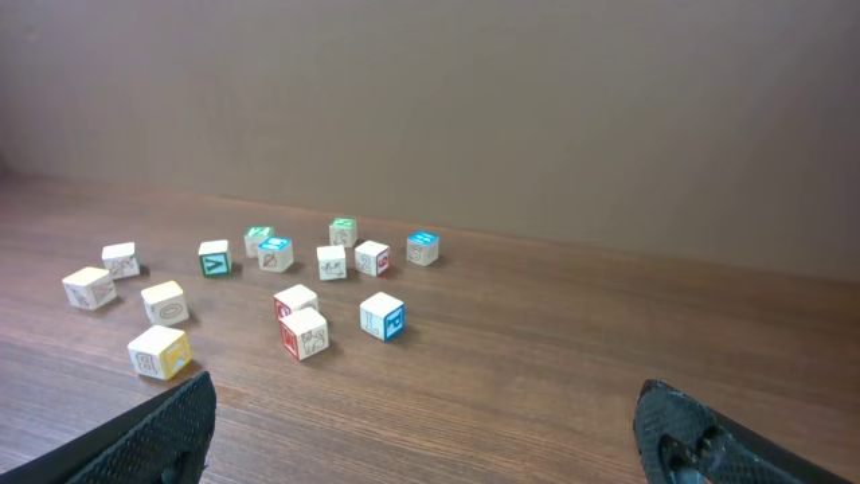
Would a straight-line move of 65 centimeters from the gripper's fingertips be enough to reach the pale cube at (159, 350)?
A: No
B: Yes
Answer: B
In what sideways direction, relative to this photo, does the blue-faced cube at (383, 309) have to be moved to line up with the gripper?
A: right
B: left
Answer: A
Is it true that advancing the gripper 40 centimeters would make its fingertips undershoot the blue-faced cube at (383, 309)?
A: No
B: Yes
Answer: A
